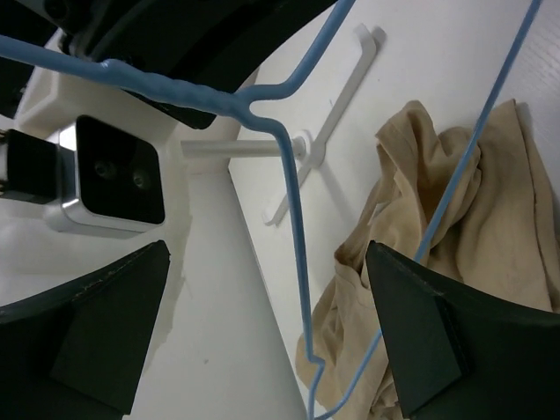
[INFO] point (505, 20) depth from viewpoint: 27.0 centimeters
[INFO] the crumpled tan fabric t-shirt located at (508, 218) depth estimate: 25.7 centimeters
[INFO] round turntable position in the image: not in frame
